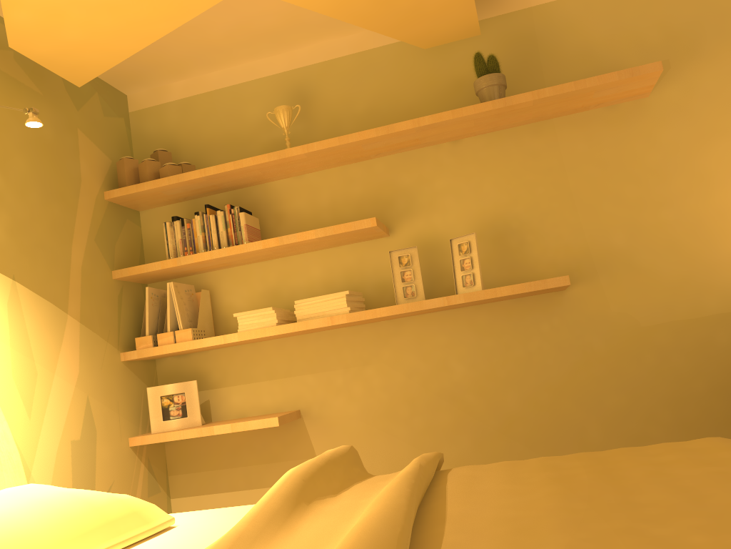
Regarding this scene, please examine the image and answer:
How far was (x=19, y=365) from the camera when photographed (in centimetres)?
240

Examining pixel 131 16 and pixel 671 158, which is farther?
pixel 671 158

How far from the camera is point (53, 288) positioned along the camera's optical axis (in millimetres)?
2661

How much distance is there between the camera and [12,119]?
2.60 metres

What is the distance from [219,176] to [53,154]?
2.37ft

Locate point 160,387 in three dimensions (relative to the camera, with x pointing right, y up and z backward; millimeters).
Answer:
(-982, -541, -3028)

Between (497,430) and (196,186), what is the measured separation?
1859 mm

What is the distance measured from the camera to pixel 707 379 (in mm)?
2706

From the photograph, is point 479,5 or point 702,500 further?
point 479,5

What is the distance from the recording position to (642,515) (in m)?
1.09

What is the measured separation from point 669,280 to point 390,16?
1.66 meters

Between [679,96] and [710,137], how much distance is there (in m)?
0.23

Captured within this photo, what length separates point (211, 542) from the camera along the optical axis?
1.53 m

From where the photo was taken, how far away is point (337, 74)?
10.6ft

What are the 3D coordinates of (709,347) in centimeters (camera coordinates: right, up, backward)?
(148, -31, -272)

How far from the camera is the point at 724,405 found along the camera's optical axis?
268 cm

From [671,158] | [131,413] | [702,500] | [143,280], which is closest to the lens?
[702,500]

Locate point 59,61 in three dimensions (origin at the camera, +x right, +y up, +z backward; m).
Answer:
(-1.26, 0.87, -2.60)

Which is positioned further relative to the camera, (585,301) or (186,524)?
(585,301)

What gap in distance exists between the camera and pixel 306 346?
10.3 ft

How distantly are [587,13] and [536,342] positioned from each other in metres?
1.56

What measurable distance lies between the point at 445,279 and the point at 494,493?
1.66m

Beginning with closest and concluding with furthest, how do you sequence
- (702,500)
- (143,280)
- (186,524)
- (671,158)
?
(702,500) < (186,524) < (671,158) < (143,280)
